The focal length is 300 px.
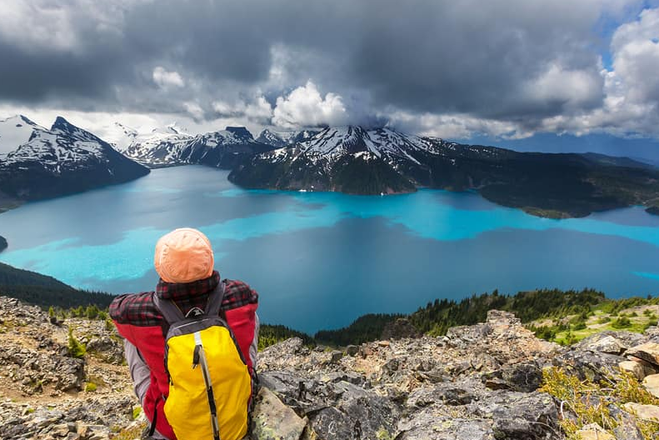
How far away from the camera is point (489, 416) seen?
4682mm

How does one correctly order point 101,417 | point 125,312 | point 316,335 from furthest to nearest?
point 316,335 → point 101,417 → point 125,312

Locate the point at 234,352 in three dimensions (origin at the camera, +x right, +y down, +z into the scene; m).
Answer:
(-0.84, 1.18, 2.58)

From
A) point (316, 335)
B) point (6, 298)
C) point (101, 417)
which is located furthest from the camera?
point (316, 335)

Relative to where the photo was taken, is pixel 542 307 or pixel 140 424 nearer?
pixel 140 424

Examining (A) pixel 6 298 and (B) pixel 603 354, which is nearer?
(B) pixel 603 354

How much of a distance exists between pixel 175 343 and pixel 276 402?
196 centimetres

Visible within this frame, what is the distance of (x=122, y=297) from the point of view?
2904 mm

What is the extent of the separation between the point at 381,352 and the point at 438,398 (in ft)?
41.4

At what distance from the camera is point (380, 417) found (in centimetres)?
501

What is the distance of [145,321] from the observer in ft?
8.79

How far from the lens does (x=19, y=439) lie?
16.4 ft

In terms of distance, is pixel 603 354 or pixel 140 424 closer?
pixel 140 424

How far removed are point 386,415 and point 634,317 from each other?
30262mm

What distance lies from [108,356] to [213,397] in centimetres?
1412

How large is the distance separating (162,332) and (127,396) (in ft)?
28.9

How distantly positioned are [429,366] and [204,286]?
13.5 meters

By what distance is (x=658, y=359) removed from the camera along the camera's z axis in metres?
5.65

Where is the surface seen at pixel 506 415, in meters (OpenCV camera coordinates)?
(2.63, 2.95, 4.44)

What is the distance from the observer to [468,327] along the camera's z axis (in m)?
25.4

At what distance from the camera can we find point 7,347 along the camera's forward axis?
9.15m

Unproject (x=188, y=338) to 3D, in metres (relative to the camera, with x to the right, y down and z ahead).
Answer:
(-1.20, 1.02, 2.49)

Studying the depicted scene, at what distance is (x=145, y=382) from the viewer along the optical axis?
125 inches
